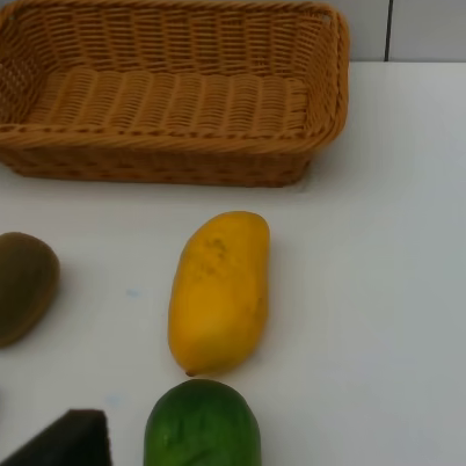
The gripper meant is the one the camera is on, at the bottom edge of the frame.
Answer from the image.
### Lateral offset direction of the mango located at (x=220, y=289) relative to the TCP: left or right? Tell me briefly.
Hmm, left.

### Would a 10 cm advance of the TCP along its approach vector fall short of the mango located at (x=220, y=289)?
Yes.

